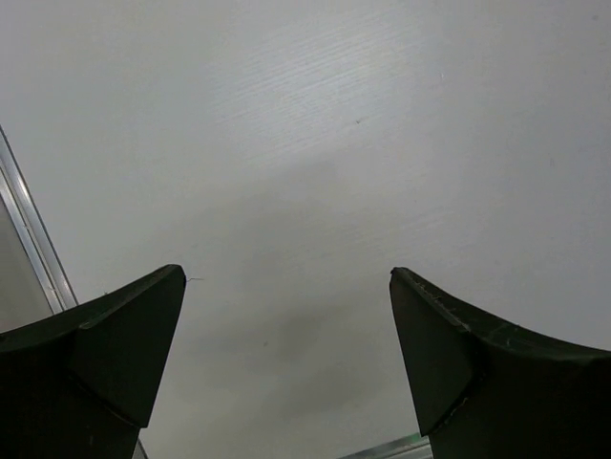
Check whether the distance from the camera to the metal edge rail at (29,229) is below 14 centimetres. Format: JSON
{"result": false}

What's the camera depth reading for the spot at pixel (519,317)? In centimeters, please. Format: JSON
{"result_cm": 33.9}

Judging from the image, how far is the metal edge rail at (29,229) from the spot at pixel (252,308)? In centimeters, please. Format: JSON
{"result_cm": 22.5}

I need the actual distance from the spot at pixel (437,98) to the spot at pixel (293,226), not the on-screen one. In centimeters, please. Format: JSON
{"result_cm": 16.5}

